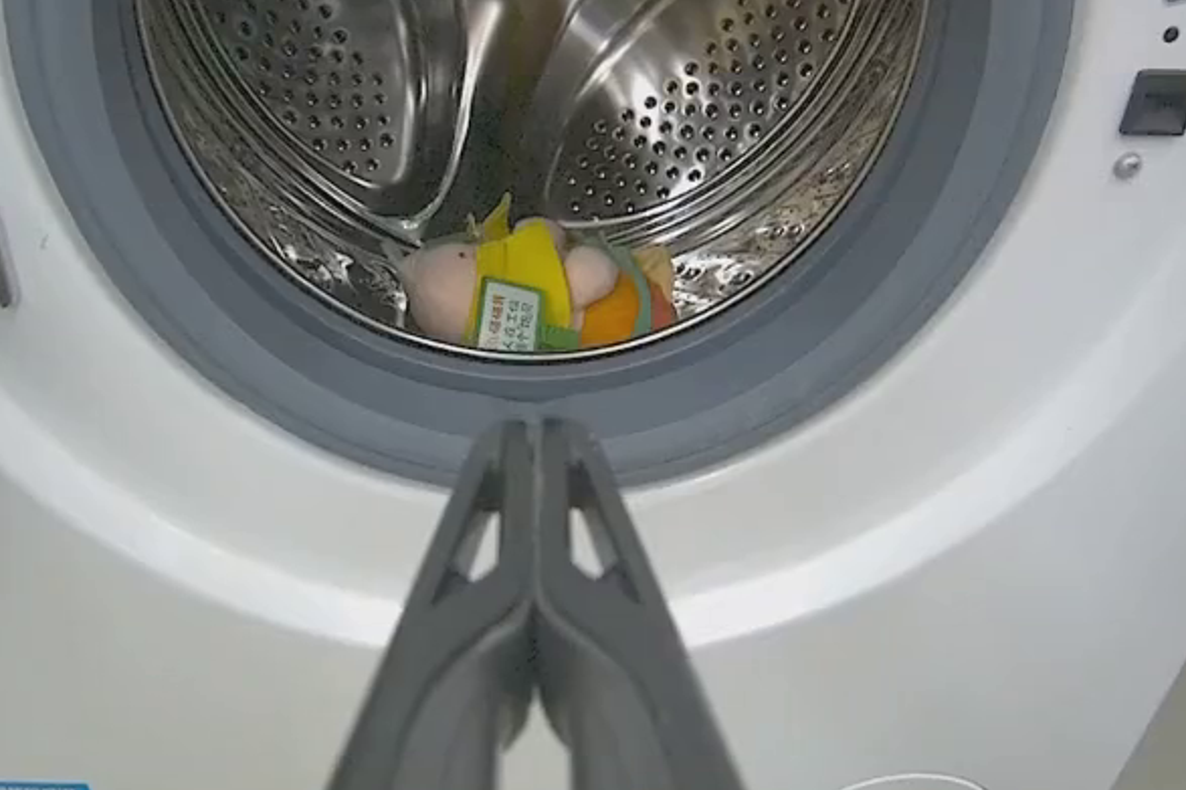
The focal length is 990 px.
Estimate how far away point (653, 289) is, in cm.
59.6
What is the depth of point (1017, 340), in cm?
37.9
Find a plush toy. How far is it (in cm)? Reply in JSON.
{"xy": [516, 287], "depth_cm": 53.9}
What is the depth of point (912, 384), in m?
0.390
